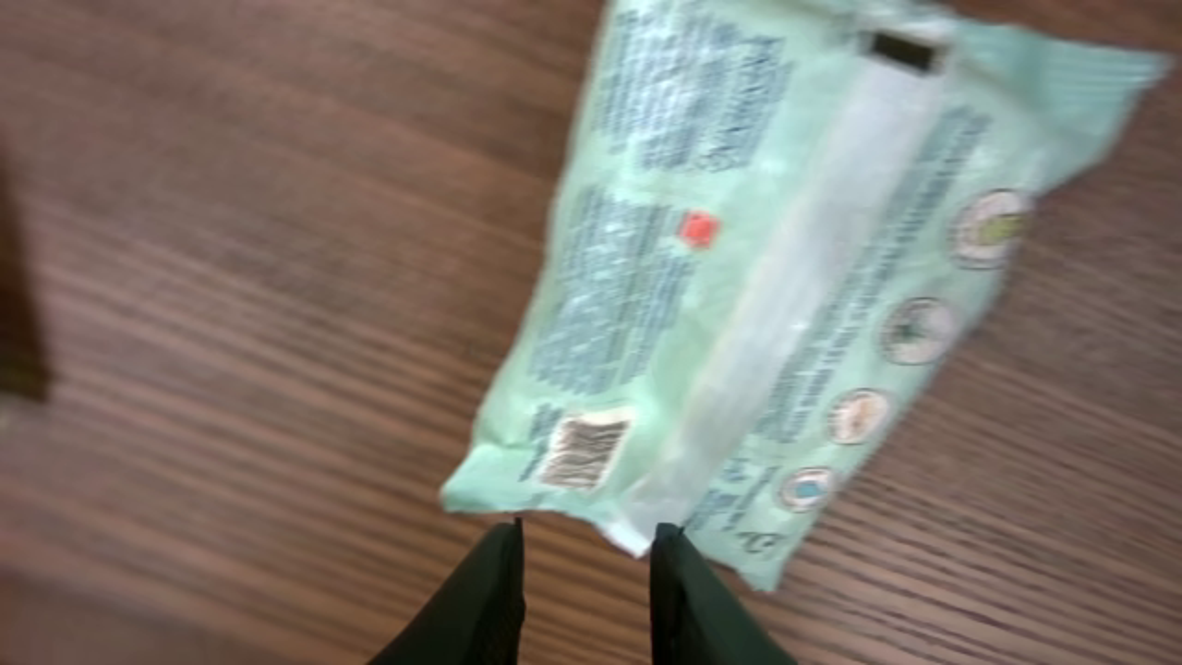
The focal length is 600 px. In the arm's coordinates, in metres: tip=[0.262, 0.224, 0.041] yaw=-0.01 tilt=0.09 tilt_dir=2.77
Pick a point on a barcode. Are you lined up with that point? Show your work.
Barcode: at (588, 435)
Spot straight below the gripper: (599, 427)
Error right in the picture ≈ -0.002 m
Error up in the picture ≈ -0.002 m
Picture right, in the arm's axes = (cos(yaw), sin(yaw)) = (cos(-0.01), sin(-0.01)) = (1.000, -0.010)
Picture up, in the arm's axes = (-sin(yaw), cos(yaw)) = (0.010, 1.000)
Move = error right × picture right + error up × picture up = -0.002 × (1.000, -0.010) + (-0.002) × (0.010, 1.000) = (-0.002, -0.002) m
New position = tip + move = (0.262, 0.224) + (-0.002, -0.002) = (0.260, 0.222) m
Length of the move = √((-0.002)² + (-0.002)²) = 0.003 m
Lined up (within 0.02 m)? 0.003 < 0.02, so yes
